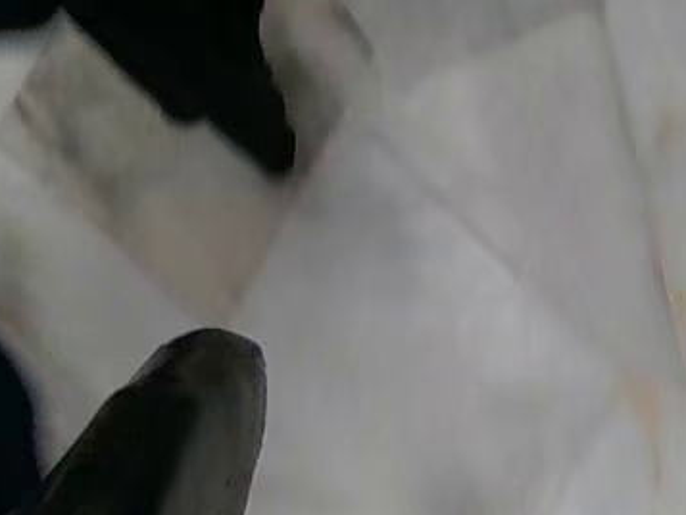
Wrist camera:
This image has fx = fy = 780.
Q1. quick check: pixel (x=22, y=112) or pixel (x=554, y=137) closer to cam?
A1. pixel (x=554, y=137)

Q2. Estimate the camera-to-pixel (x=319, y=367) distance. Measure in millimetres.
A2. 645 millimetres

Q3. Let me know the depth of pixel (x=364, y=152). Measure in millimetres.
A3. 657 millimetres

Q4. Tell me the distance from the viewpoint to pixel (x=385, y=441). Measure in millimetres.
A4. 628 millimetres

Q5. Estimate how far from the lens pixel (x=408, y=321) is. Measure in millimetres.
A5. 633 millimetres

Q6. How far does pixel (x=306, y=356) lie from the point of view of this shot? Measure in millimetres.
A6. 649 millimetres

